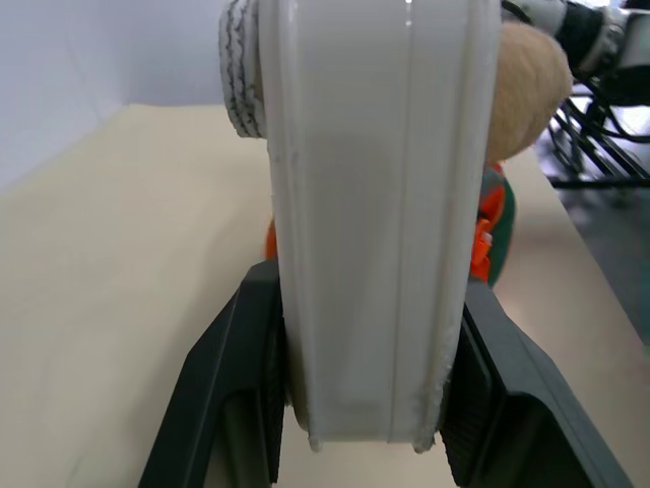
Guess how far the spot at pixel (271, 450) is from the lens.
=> The range from the camera to the spot at pixel (271, 450) is 6.4 cm.
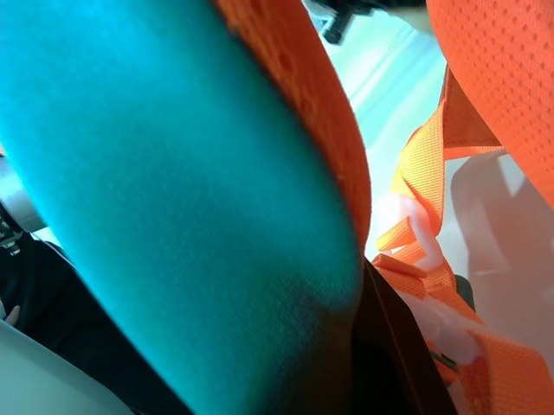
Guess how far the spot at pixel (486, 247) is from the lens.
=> The range from the camera to the spot at pixel (486, 247) is 19.0 cm.
